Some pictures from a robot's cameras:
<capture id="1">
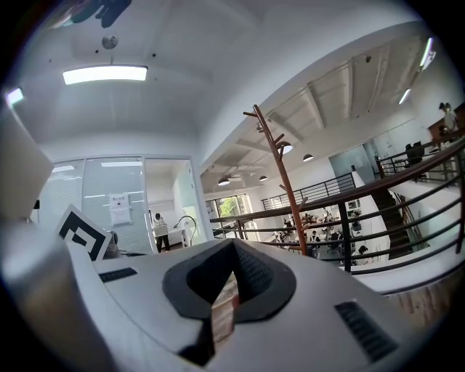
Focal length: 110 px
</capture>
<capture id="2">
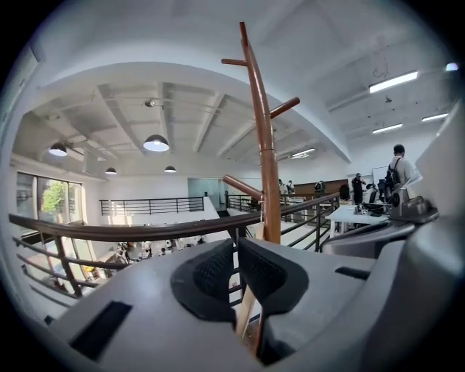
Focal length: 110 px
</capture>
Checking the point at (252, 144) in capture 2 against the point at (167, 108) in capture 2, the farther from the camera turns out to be the point at (252, 144) in capture 2.
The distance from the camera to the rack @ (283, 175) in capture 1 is 0.56 m.
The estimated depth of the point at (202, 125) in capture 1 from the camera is 2.25 m.
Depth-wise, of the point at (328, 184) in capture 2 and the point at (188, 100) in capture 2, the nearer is the point at (188, 100) in capture 2.
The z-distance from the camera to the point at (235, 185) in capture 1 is 5.93 m.
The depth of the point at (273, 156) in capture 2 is 0.20 m.
